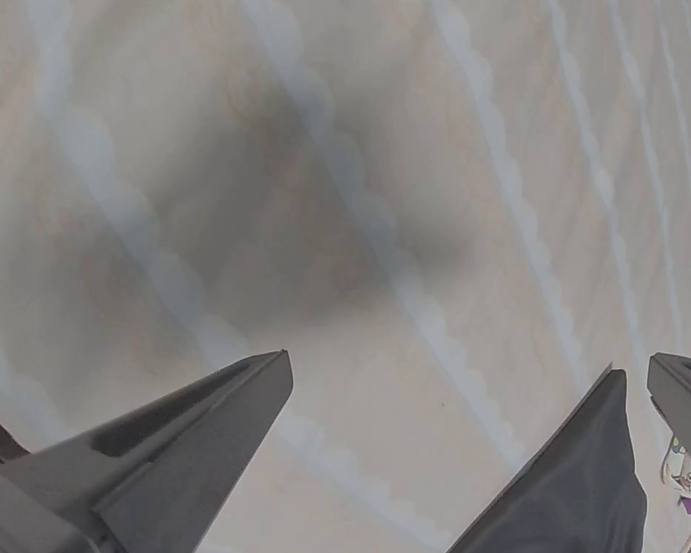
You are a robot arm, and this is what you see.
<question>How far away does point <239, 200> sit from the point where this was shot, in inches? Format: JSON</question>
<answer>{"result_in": 5.4}</answer>
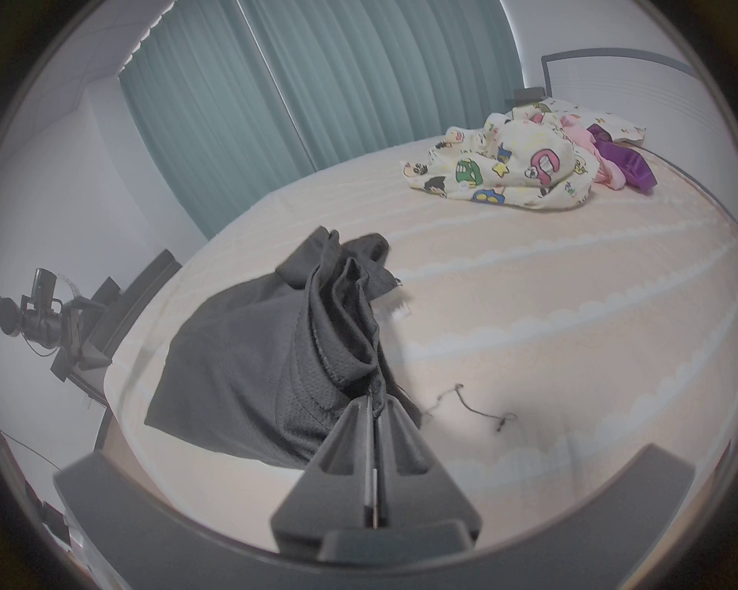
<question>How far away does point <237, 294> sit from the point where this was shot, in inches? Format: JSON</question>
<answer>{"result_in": 8.7}</answer>
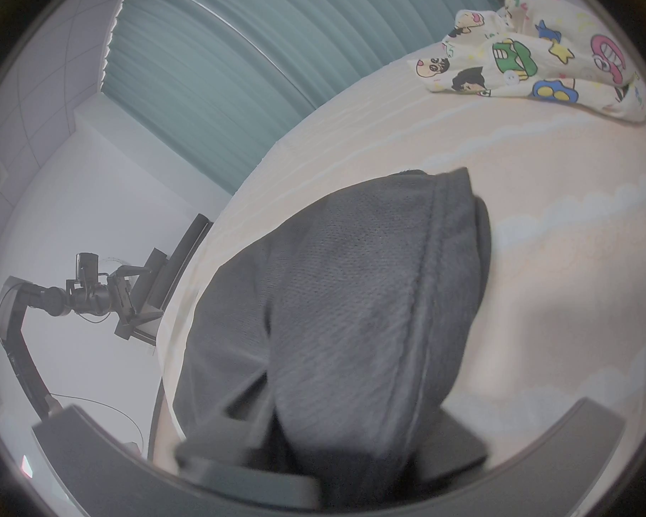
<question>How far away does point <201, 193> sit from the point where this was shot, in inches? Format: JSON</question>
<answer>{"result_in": 77.9}</answer>
